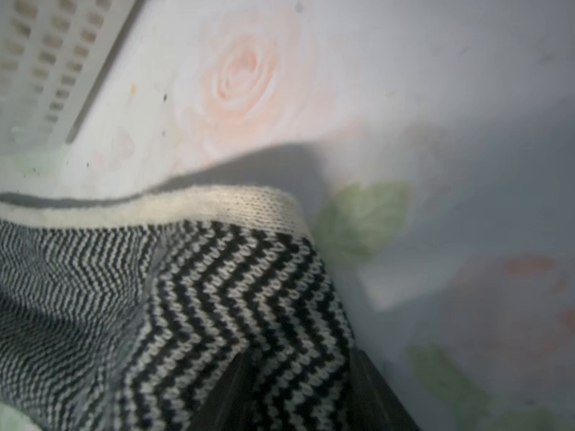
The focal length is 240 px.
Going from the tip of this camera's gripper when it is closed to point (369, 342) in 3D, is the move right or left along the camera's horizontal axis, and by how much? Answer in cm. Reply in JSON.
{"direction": "right", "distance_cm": 3.3}

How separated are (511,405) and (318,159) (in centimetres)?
11.1

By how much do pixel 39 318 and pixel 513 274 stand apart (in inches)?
11.99

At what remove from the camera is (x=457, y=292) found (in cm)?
8.8

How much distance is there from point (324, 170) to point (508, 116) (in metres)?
0.07

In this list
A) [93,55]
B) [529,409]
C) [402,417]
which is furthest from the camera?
[93,55]

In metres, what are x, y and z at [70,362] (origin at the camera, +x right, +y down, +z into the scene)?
(-0.146, 0.093, 0.164)

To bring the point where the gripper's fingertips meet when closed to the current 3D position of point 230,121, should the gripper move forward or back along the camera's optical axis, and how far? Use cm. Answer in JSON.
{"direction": "forward", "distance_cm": 3.8}

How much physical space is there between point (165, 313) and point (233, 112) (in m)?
0.10

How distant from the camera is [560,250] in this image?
0.248 feet

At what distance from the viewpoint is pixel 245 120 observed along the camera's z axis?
12.8 cm

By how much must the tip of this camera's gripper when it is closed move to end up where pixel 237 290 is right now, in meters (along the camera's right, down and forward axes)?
(-0.022, -0.026, 0.000)

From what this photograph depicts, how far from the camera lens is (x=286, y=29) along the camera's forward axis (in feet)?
0.39

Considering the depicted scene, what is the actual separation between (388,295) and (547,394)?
55 millimetres

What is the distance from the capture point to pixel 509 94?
0.08 meters

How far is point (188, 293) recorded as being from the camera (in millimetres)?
97

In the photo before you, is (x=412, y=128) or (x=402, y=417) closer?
(x=402, y=417)

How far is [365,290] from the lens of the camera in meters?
0.10

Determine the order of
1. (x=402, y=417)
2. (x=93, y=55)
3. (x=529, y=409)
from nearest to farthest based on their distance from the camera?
(x=402, y=417) < (x=529, y=409) < (x=93, y=55)

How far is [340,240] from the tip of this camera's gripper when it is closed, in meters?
0.05

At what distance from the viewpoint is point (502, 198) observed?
0.08m

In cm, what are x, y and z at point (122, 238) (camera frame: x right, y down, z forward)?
(-10.3, 1.3, 15.3)

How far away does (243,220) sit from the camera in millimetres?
102

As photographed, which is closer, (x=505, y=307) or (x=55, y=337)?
(x=505, y=307)

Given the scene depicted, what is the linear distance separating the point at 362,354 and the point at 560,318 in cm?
6.4

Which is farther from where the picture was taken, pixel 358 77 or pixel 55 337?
pixel 55 337

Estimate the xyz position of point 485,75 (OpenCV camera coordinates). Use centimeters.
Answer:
(6.9, -4.5, 8.4)
